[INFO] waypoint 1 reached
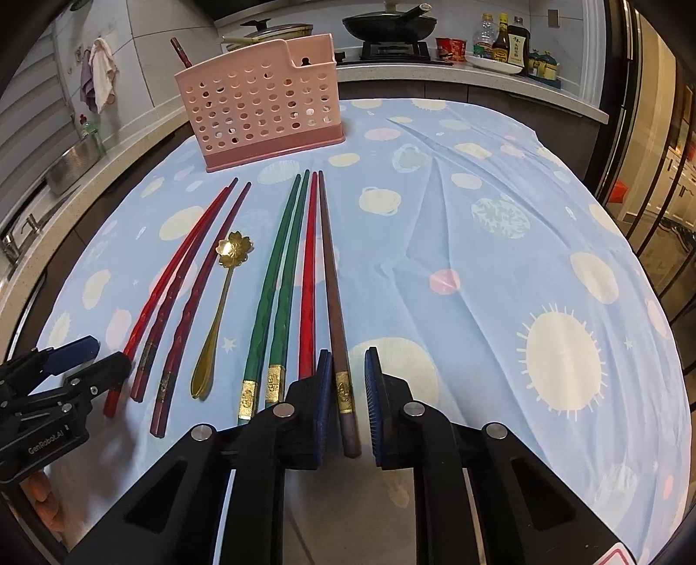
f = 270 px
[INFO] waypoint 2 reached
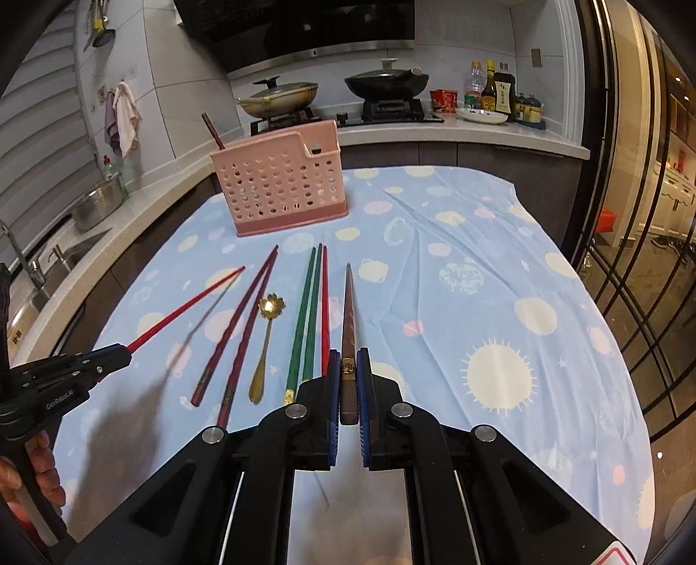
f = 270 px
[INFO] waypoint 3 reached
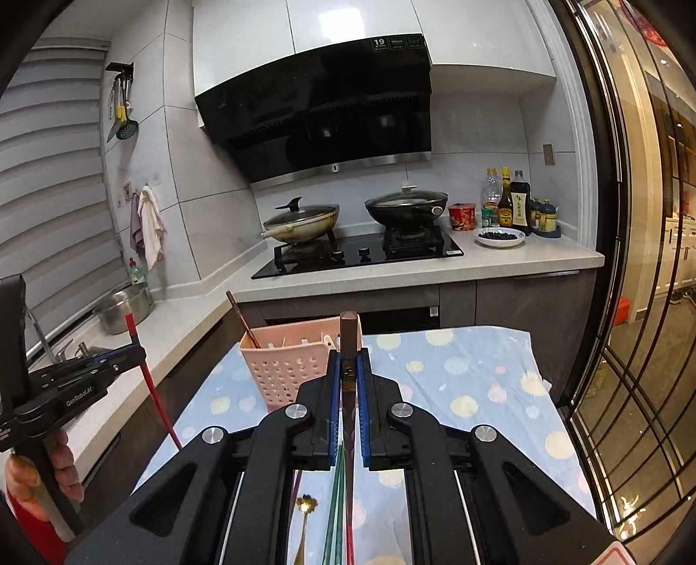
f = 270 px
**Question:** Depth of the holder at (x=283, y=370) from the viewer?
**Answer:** It's roughly 38.3 centimeters from the lens.

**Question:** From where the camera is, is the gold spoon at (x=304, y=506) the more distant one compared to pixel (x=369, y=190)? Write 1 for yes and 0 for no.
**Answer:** 0

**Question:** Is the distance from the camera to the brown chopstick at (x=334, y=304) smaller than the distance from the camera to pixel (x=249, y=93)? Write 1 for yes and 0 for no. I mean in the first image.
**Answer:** 1

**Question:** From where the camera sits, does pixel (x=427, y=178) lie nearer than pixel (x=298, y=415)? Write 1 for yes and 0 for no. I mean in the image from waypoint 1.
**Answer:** 0

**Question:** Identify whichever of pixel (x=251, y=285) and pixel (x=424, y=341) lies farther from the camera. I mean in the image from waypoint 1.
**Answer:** Pixel (x=251, y=285).

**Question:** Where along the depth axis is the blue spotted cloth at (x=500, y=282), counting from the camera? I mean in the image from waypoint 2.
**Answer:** It's 26.4 centimeters away.

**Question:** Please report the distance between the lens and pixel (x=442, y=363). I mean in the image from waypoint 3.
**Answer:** It's about 48.1 centimeters away.

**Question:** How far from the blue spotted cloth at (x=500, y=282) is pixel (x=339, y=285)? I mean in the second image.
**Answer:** My estimate is 17.9 centimeters.

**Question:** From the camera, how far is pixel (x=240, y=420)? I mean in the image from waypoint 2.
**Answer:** Estimated at 18.8 centimeters.

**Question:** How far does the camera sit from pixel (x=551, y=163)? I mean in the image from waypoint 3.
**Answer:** It's about 81.8 centimeters away.

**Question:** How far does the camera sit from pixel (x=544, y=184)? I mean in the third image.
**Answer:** The camera is 92.7 centimeters from pixel (x=544, y=184).

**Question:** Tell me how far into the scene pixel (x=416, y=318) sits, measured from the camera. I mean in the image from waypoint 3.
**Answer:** Around 83.5 centimeters.

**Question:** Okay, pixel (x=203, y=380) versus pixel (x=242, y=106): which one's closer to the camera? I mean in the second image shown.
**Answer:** The closer one is pixel (x=203, y=380).

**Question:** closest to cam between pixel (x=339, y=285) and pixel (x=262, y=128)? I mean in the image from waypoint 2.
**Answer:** Looks like pixel (x=339, y=285).

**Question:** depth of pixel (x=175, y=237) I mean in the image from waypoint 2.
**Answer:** Maybe 45.7 centimeters.

